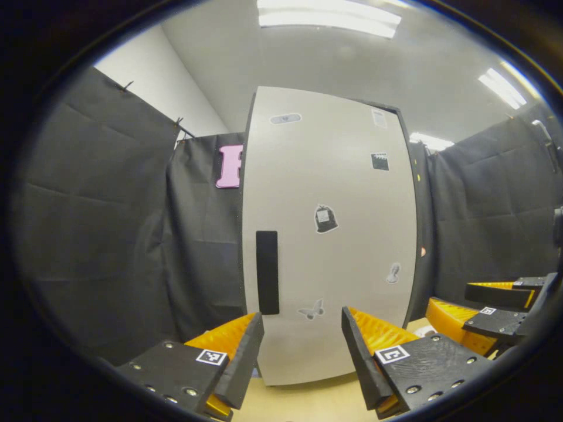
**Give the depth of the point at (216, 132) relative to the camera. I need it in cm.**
250.5 centimetres

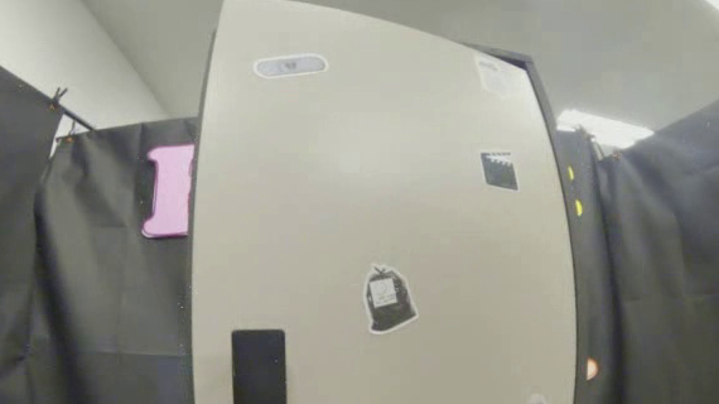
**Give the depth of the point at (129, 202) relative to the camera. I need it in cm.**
109.6 centimetres

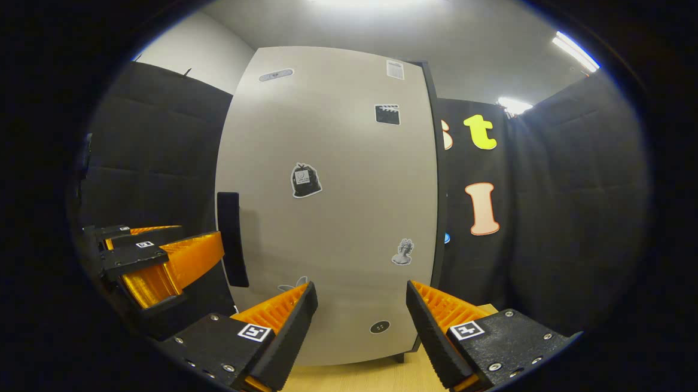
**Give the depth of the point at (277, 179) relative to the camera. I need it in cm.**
22.3 centimetres

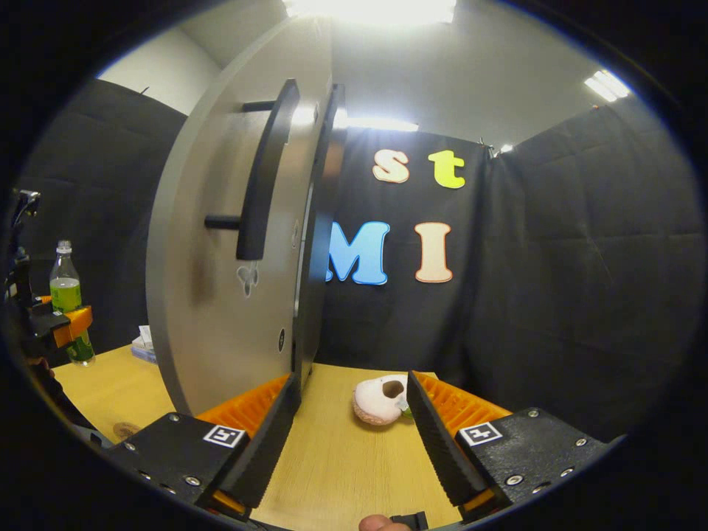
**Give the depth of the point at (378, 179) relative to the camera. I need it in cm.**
101.0 centimetres

